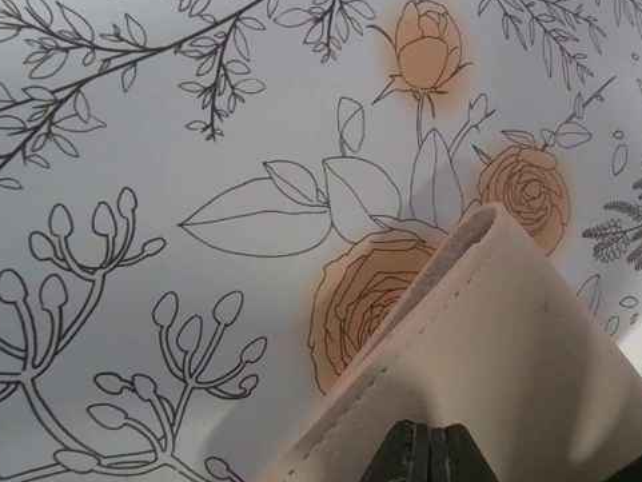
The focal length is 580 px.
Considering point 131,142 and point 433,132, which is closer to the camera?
point 131,142

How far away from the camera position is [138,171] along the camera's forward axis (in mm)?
96

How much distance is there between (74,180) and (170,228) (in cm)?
1.5

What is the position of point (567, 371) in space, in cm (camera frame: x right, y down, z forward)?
(4.7, 2.5, 10.3)

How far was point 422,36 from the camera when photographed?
0.379ft

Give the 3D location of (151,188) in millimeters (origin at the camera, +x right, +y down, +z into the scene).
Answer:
(-26, -8, 96)

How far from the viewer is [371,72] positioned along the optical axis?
11.1 cm

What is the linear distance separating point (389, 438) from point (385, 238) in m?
0.040

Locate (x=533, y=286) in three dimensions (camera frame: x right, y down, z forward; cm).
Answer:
(3.9, 0.8, 10.2)

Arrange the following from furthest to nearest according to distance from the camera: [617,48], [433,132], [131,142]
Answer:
[617,48], [433,132], [131,142]

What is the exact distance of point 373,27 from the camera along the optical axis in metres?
0.112

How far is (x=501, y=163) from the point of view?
122 mm

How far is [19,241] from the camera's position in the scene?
90 mm

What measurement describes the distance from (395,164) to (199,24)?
0.042 meters

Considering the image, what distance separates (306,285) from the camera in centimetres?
10.5

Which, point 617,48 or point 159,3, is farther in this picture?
point 617,48

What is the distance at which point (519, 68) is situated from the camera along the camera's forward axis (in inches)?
4.92

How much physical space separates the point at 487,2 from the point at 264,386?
0.302 ft

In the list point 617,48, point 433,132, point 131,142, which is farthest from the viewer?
point 617,48

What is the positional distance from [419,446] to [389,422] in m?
0.013

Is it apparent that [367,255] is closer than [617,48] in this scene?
Yes

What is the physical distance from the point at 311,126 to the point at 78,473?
66 millimetres

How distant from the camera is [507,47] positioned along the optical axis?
0.124 m
